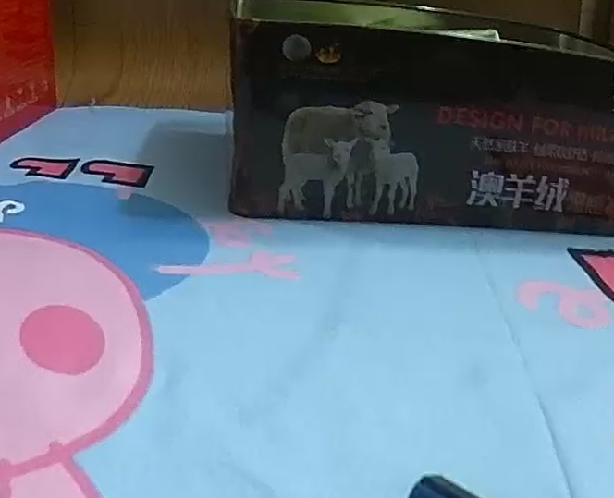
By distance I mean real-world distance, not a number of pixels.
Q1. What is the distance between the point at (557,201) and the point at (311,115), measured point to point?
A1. about 11.9 cm

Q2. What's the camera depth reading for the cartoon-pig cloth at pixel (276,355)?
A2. about 20.5 cm

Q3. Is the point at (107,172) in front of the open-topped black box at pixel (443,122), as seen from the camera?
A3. no

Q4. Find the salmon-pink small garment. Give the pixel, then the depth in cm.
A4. I can't spot any salmon-pink small garment.

